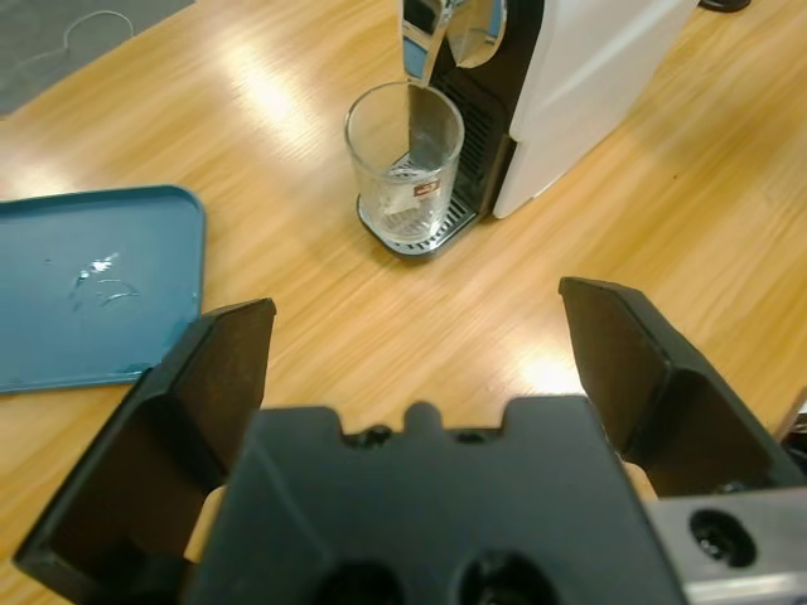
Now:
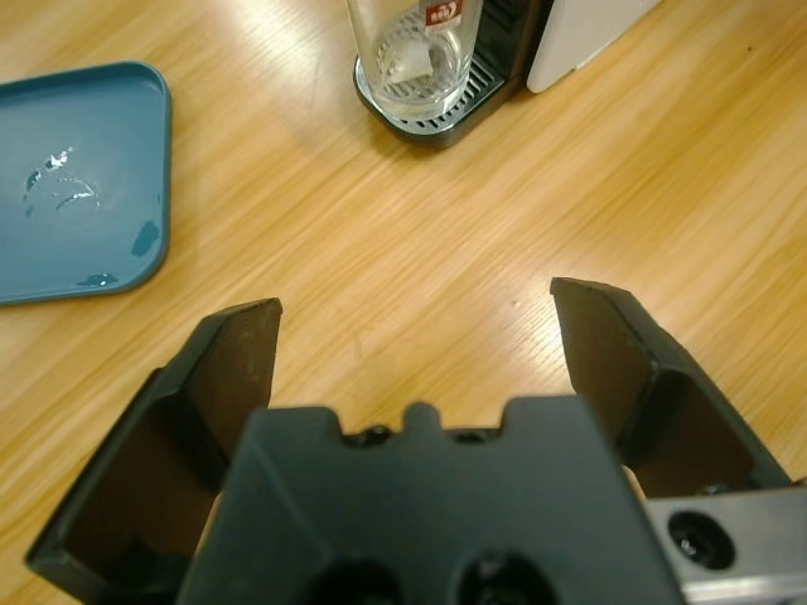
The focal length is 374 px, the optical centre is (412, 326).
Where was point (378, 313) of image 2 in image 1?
[375, 396]
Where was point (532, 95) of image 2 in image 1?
[498, 220]
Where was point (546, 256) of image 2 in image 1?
[515, 346]
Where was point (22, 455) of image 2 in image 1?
hidden
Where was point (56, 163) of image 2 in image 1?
[101, 266]
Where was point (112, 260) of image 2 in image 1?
[149, 351]
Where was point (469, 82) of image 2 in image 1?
[448, 215]
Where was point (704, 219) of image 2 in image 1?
hidden
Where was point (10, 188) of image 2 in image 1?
[57, 286]
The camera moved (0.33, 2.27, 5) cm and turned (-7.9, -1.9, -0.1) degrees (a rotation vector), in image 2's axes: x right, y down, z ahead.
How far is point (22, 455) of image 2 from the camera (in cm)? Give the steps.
Same point in image 1: hidden, so can't triangulate
Depth by eye: about 22.7 cm
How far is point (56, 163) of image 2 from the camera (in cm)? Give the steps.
Same point in image 1: (101, 266)
Lens distortion: too large to triangulate
Depth by eye: about 25.7 cm
